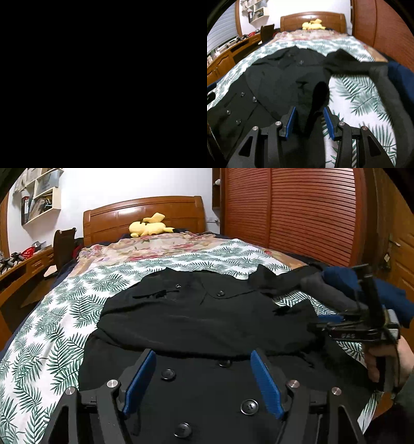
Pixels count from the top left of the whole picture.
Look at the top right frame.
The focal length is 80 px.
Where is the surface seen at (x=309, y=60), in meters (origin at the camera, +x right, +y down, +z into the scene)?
(-0.007, -0.116, 0.330)

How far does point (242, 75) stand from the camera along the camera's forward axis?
0.299 m

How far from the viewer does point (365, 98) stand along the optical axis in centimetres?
18.6

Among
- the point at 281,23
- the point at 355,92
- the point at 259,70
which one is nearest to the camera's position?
the point at 355,92

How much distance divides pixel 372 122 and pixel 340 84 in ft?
0.488

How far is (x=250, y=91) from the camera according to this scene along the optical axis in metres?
0.224

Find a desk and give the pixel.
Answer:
(226, 58)

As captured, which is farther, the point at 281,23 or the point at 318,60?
the point at 281,23

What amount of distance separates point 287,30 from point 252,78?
1637 mm

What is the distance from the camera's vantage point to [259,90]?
21.3 cm

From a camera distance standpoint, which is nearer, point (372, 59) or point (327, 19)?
point (372, 59)

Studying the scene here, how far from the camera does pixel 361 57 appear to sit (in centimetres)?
36.2

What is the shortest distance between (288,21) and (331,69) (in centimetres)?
186.3

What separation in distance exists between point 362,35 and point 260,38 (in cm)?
202.6

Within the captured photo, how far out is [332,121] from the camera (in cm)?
8.6

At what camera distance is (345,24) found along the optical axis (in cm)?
126.8

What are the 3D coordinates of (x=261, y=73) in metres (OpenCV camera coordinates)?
(-0.207, -0.062, 0.286)

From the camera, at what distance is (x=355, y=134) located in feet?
0.214
